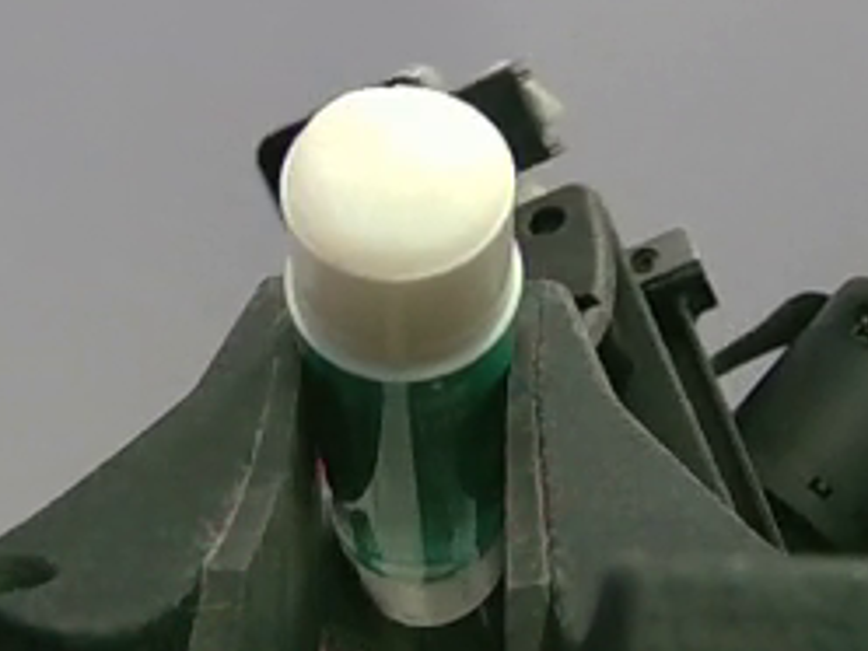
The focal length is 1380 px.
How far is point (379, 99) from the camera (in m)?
0.11
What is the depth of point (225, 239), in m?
0.83
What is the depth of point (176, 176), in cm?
83.4
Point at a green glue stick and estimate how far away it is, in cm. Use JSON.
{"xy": [400, 278], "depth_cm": 10.4}
